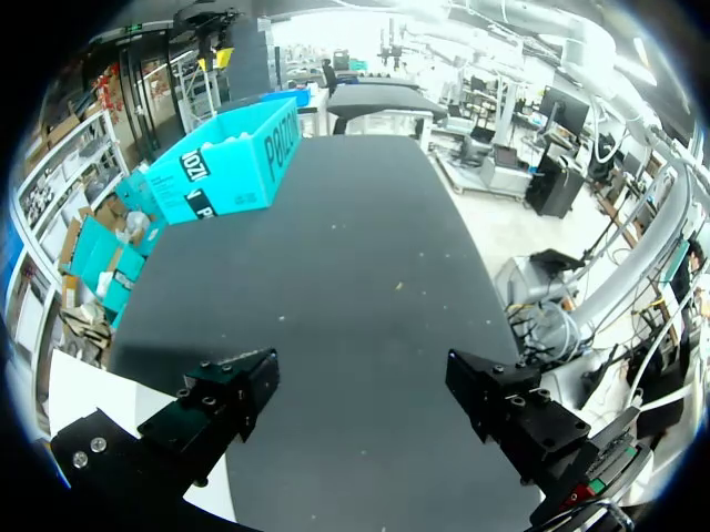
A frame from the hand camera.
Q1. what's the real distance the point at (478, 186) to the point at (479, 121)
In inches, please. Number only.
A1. 84.4

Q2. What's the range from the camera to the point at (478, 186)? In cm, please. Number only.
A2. 171.1

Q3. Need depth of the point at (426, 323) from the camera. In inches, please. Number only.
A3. 11.3

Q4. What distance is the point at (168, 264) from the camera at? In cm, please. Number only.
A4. 34.6

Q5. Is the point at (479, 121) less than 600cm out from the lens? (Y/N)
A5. Y

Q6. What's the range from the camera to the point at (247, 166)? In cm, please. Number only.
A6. 35.3

